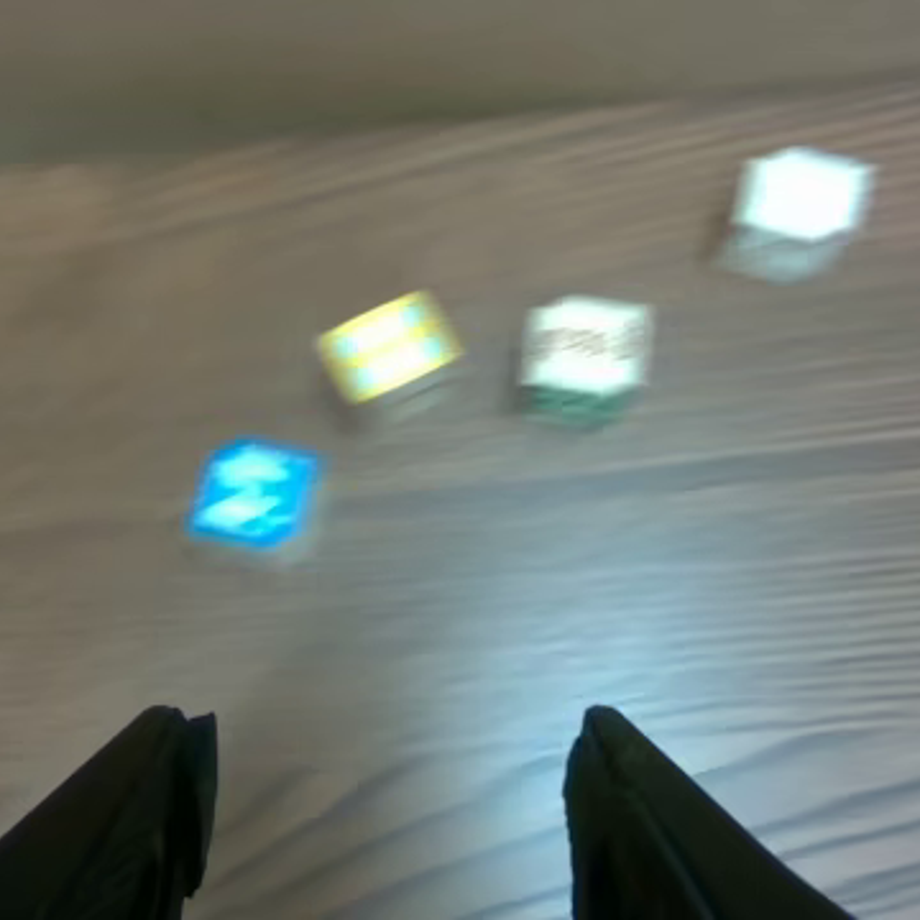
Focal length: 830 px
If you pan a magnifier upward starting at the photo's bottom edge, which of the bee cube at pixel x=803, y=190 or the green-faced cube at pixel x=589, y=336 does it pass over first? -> the green-faced cube
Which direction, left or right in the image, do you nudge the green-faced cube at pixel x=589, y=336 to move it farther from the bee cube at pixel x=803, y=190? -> left
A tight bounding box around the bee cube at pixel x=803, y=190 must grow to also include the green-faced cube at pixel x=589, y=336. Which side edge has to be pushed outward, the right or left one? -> left
